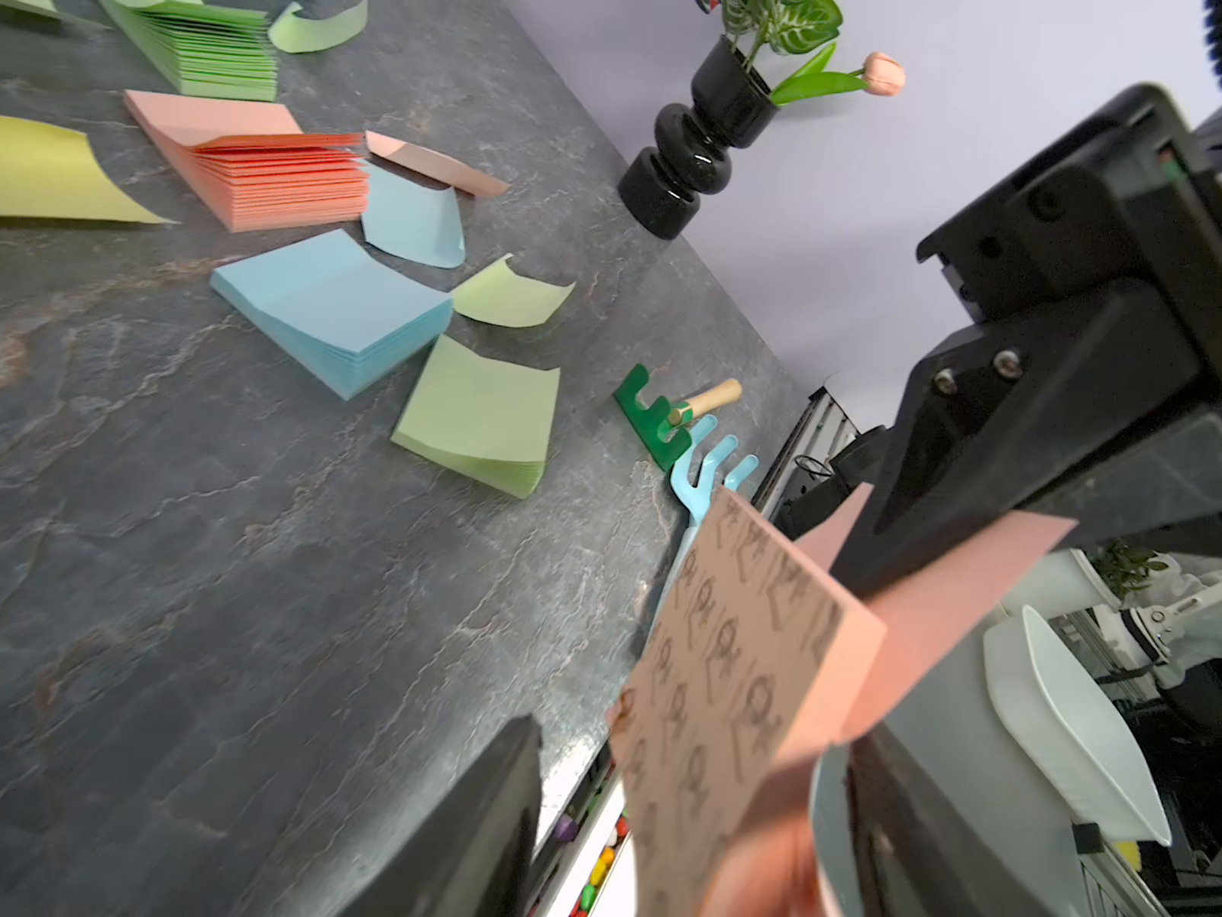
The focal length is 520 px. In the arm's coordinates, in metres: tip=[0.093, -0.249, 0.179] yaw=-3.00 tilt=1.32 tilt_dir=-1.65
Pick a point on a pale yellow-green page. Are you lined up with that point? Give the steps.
Pale yellow-green page: at (512, 300)
Spot straight below the gripper: (386, 859)
Gap right in the image ~ -0.033 m (measured parallel to the ground, though from here the point appears right of the landing spot)
Gap up in the image ~ 0.300 m
Image right, in the arm's axes = (cos(yaw), sin(yaw)) = (cos(-3.00), sin(-3.00)) = (-0.990, -0.141)
Image up, in the arm's axes = (-sin(yaw), cos(yaw)) = (0.141, -0.990)
Move = gap right * image right + gap up * image up = -0.033 * (-0.990, -0.141) + 0.300 * (0.141, -0.990) = (0.075, -0.292) m
New position = tip + move = (0.093, -0.249) + (0.075, -0.292) = (0.168, -0.541) m
Length of the move = sqrt(0.075**2 + (-0.292)**2) = 0.301 m
Lined up (within 0.02 m)? 0.301 >= 0.02, so no
